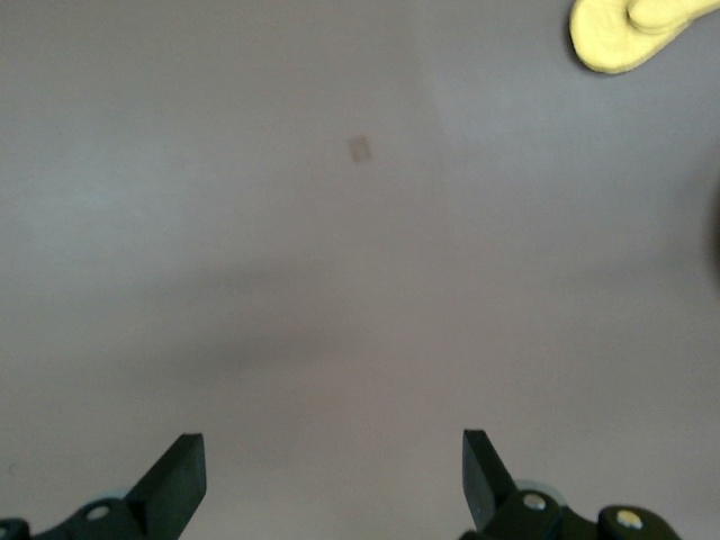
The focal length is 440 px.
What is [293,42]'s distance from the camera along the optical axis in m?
0.51

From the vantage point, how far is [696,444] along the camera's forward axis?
592 mm

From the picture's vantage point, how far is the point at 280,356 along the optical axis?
23.15 inches

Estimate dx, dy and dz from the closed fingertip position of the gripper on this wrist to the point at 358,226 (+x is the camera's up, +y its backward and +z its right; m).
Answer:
(0.123, -0.384, 0.004)

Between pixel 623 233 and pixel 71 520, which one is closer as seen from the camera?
pixel 71 520

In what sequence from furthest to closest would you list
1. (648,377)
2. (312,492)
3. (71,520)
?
(312,492) > (648,377) > (71,520)

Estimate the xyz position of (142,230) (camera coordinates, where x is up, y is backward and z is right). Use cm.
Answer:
(5.8, -56.0, -28.6)

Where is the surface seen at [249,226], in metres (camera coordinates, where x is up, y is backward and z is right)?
(0.061, -0.554, -0.145)

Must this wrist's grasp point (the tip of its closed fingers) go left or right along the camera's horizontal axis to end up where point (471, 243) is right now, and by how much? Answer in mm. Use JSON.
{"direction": "right", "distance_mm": 146}

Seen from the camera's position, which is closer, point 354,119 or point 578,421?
point 354,119

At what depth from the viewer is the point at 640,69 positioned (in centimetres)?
50.1

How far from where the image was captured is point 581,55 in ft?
1.60

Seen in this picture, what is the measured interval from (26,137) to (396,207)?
1.549 feet

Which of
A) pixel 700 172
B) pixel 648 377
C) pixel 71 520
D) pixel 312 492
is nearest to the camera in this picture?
pixel 71 520

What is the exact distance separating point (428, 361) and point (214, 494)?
373 mm

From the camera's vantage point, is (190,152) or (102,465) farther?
(102,465)

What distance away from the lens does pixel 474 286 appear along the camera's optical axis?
559 millimetres

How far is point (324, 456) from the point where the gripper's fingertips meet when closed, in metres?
0.49

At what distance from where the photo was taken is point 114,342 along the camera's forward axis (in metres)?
0.59

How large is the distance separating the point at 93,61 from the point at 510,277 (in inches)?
22.67

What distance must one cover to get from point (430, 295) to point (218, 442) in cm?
36.6

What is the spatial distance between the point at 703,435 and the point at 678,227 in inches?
11.49

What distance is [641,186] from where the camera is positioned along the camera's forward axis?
1.728 ft

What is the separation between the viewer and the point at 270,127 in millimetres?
529

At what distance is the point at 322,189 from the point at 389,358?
0.778ft

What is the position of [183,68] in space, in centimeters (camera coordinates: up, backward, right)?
(24.8, -51.9, -21.6)

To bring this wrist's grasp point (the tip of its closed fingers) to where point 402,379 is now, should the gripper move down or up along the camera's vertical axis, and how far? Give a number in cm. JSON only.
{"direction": "down", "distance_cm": 7.9}
